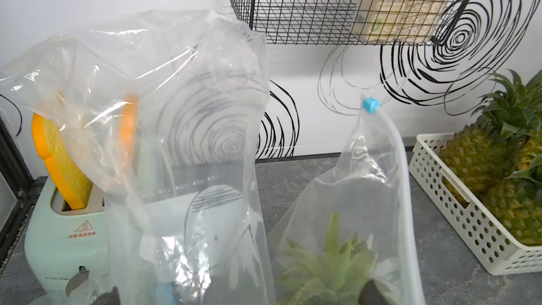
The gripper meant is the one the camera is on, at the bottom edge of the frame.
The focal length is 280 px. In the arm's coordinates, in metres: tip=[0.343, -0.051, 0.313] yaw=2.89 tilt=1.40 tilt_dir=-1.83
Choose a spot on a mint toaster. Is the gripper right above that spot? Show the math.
Mint toaster: pixel (62, 233)
Where the gripper would land: below the picture
Error right in the picture ≈ -0.163 m
Error up in the picture ≈ 0.129 m
Picture right, in the arm's axes = (cos(yaw), sin(yaw)) = (cos(2.89), sin(2.89)) = (-0.969, 0.249)
Picture up, in the arm's axes = (-sin(yaw), cos(yaw)) = (-0.249, -0.969)
Move = error right × picture right + error up × picture up = -0.163 × (-0.969, 0.249) + 0.129 × (-0.249, -0.969) = (0.126, -0.166) m
Target = tip + move = (0.343, -0.051) + (0.126, -0.166) = (0.469, -0.217) m
Length of the move = √(0.126² + (-0.166)²) = 0.208 m
Lined up (within 0.02 m)? 0.208 ≥ 0.02, so no
